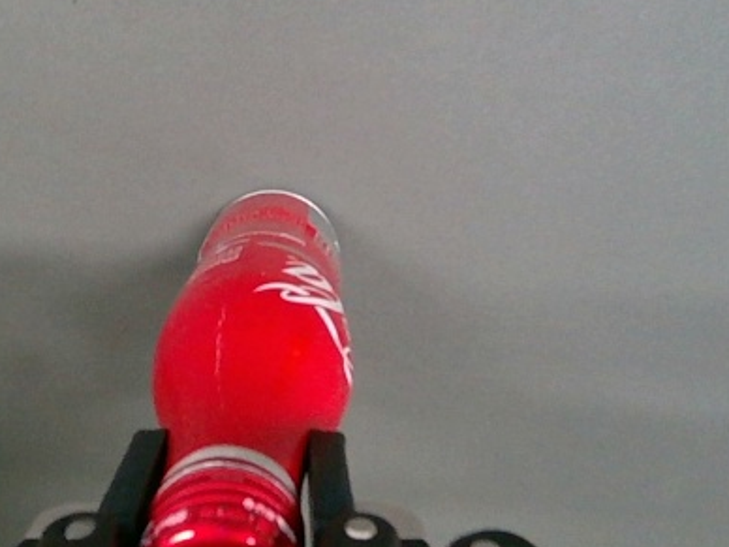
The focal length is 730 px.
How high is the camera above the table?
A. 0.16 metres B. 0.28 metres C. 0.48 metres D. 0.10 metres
B
